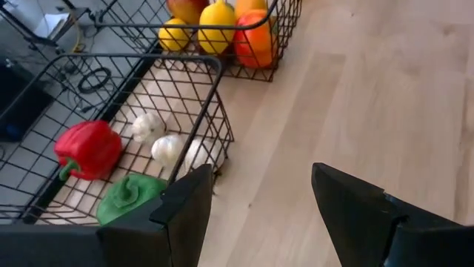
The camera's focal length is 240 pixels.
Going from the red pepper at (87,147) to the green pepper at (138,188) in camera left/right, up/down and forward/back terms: 97 mm to the right, 40 mm down and 66 mm back.
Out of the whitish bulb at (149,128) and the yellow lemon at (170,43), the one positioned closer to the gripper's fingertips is the whitish bulb.
